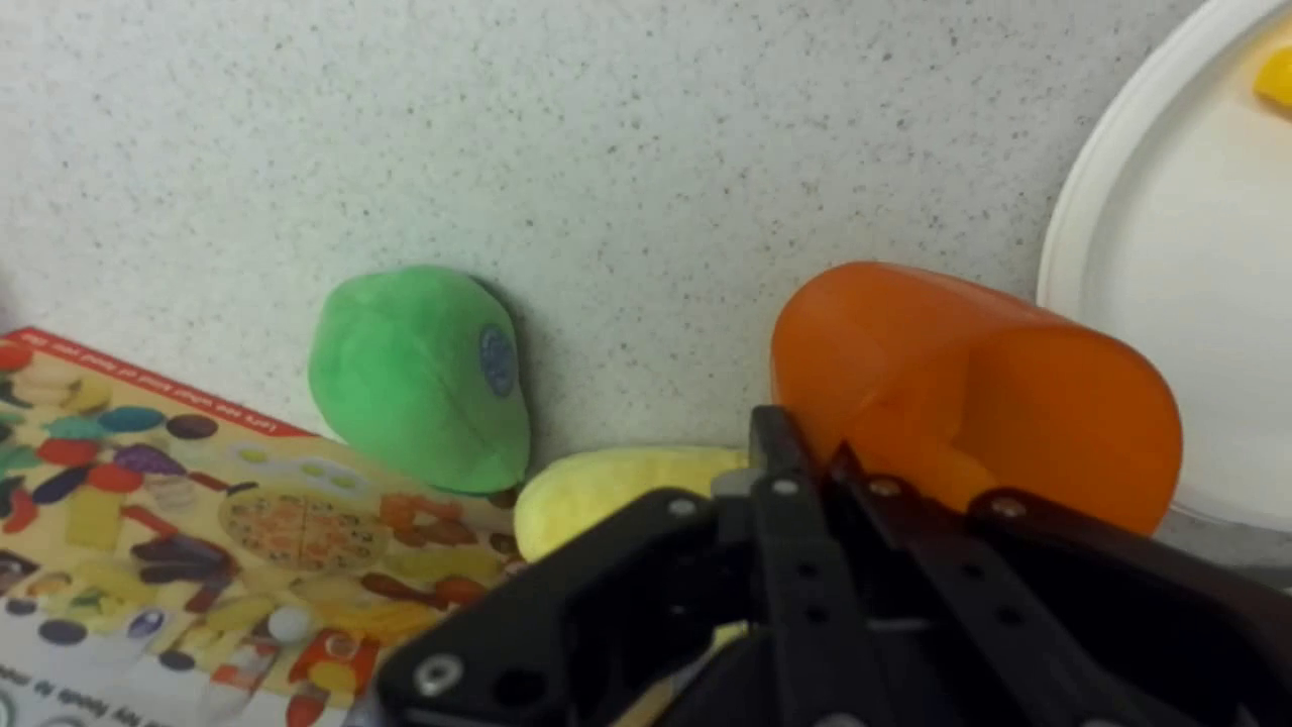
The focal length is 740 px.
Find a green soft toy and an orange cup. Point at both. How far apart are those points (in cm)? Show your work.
Green soft toy: at (413, 379), depth ~ 20.9 cm
Orange cup: at (970, 374), depth ~ 16.5 cm
Gap across the image ~ 13.8 cm
Depth gap = 20.9 - 16.5 = 4.4 cm
Distance = sqrt(gap across the image**2 + depth gap**2) = sqrt(13.8**2 + 4.4**2) = 14.5 cm
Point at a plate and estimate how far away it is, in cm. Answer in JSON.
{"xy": [1180, 252], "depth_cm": 21.2}
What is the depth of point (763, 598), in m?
0.094
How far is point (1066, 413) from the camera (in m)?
0.151
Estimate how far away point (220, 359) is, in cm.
28.2
